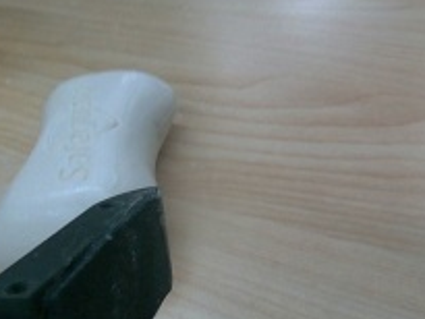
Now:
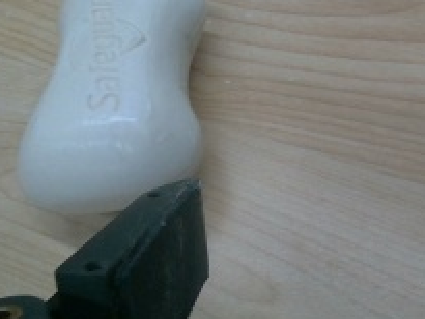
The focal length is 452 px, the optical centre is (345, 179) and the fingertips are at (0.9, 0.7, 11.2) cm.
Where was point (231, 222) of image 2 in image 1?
[187, 287]
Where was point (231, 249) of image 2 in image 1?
[186, 311]
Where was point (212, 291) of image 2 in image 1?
out of view
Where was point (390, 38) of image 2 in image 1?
[341, 123]
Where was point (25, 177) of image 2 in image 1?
out of view
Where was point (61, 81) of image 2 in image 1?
[37, 160]
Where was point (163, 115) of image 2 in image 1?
[128, 184]
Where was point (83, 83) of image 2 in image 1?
[57, 160]
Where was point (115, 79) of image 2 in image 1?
[86, 156]
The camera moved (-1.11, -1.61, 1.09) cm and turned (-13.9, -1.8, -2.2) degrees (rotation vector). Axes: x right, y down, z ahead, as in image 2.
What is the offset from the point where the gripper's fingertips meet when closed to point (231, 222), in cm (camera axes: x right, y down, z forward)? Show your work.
Same point in image 1: (187, 287)
Lens distortion: small
Without the rotation = (187, 287) rotated by (13.9, 1.8, 2.2) degrees = (205, 169)
Shift in y = 169 - 222 = -53 px
Pixels from centre = 169 - 179 = -10 px
Depth = (focal length × move down - pixels from centre × move ahead) / shift = (452 × (-1.61) - (-10) × 1.09) / (-53) = (-727.72 - (-10.9)) / (-53) = -716.82 / (-53) = 13.5 cm
Right of the camera = (x - centre x) × depth / focal length = (231 - 345) × 13.5 / 452 = -3.4 cm
Down from the camera = (y - centre y) × depth / focal length = (222 - 179) × 13.5 / 452 = 1.3 cm
From the fingertips = (right, down, depth) - fingertips = (-3.4, 1.3, 13.5) - (0.9, 0.7, 11.2) = (-4.3, 0.6, 2.3) cm
Between the fingers? no
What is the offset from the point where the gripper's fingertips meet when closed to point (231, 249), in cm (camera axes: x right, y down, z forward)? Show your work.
Same point in image 1: (186, 311)
Lens distortion: small
Without the rotation = (186, 311) rotated by (13.9, 1.8, 2.2) degrees = (205, 192)
Shift in y = 192 - 249 = -57 px
Pixels from centre = 192 - 179 = 13 px
Depth = (focal length × move down - pixels from centre × move ahead) / shift = (452 × (-1.61) - 13 × 1.09) / (-57) = (-727.72 - 14.17) / (-57) = -741.89 / (-57) = 13.0 cm
Right of the camera = (x - centre x) × depth / focal length = (231 - 345) × 13.0 / 452 = -3.3 cm
Down from the camera = (y - centre y) × depth / focal length = (249 - 179) × 13.0 / 452 = 2.0 cm
From the fingertips = (right, down, depth) - fingertips = (-3.3, 2.0, 13.0) - (0.9, 0.7, 11.2) = (-4.2, 1.3, 1.8) cm
Between the fingers? no
